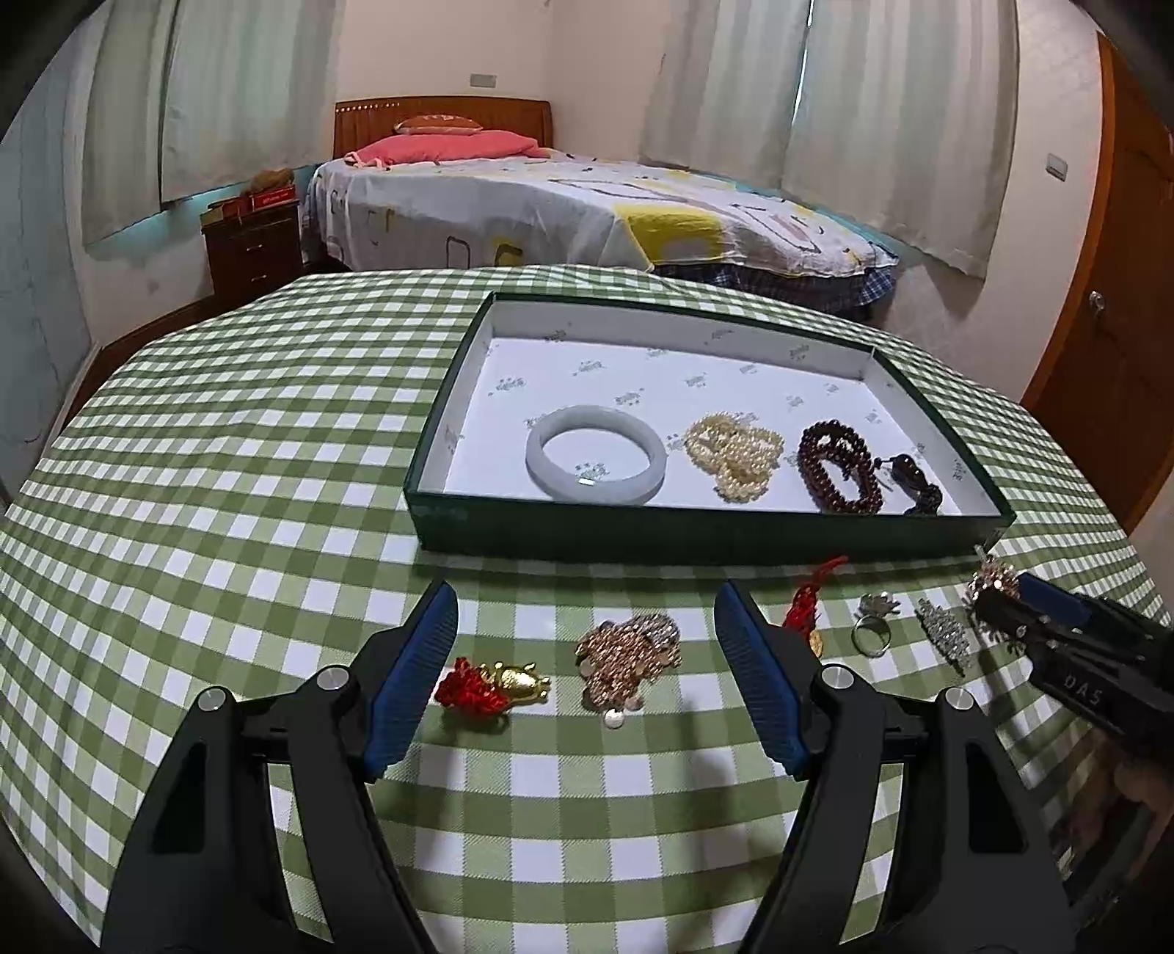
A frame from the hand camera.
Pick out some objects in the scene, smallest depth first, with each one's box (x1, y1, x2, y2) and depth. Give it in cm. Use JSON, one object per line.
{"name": "red cord gold charm", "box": [434, 657, 551, 717], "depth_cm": 12.6}
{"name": "rose gold beaded jewelry", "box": [576, 613, 681, 728], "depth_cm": 14.2}
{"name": "red cord gold charm", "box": [784, 556, 847, 658], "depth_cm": 15.0}
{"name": "white jade bangle", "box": [525, 405, 667, 505], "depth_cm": 20.1}
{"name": "green and white box", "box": [405, 294, 1015, 565], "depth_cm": 20.1}
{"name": "dark red bead bracelet", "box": [797, 420, 882, 514], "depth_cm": 24.7}
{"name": "bed", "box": [303, 97, 897, 313], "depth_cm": 56.4}
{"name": "brown wooden nightstand", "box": [203, 202, 303, 310], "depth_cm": 136.4}

